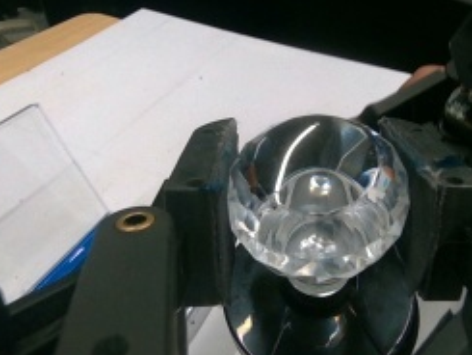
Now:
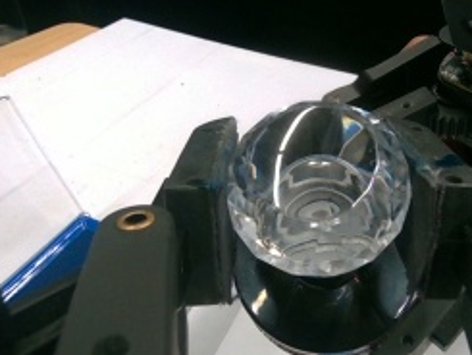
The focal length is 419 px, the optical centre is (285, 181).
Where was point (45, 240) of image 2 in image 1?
[75, 238]
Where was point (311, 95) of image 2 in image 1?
[328, 88]
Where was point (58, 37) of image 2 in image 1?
[79, 29]
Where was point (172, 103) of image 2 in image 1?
[191, 97]
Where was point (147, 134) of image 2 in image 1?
[167, 130]
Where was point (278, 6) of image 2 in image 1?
out of view
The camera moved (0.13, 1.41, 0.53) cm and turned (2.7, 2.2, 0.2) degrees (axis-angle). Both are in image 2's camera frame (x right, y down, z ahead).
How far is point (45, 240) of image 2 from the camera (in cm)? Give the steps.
Match in image 1: (75, 238)
Lens distortion: small
With the camera's turn undone = (75, 238) rotated by (-2.7, -2.2, -0.2) degrees = (53, 260)
Shift in y = 260 - 240 = 20 px
Pixels from centre = 260 - 181 = 79 px
Depth = (focal length × move down - pixels from centre × move ahead) / shift = (419 × 1.41 - 79 × 0.53) / 20 = (590.79 - 41.87) / 20 = 548.92 / 20 = 27.4 cm
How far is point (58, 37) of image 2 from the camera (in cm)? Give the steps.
Match in image 1: (79, 29)
Lens distortion: small
With the camera's turn undone = (79, 29) rotated by (-2.7, -2.2, -0.2) degrees = (62, 49)
Shift in y = 49 - 37 = 12 px
Pixels from centre = 49 - 181 = -132 px
Depth = (focal length × move down - pixels from centre × move ahead) / shift = (419 × 1.41 - (-132) × 0.53) / 12 = (590.79 - (-69.96)) / 12 = 660.75 / 12 = 55.1 cm
